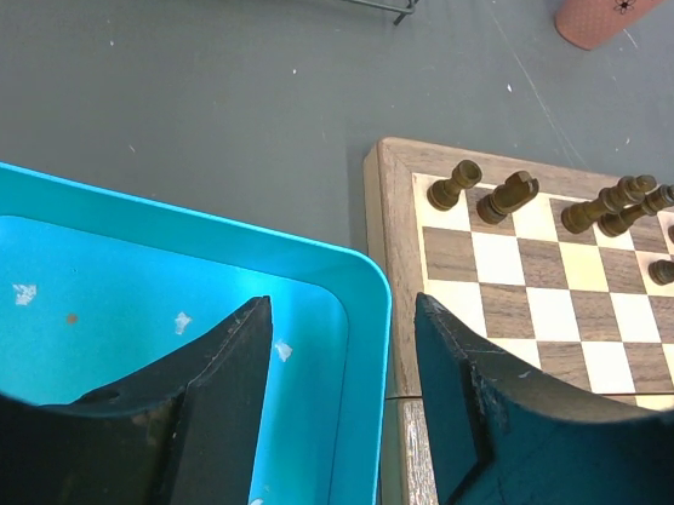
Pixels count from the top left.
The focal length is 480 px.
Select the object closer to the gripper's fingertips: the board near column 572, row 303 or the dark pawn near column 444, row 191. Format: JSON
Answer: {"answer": "dark pawn"}
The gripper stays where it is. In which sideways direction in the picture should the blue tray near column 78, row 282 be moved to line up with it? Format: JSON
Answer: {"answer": "right"}
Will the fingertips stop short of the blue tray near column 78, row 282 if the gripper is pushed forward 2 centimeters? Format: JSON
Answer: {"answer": true}
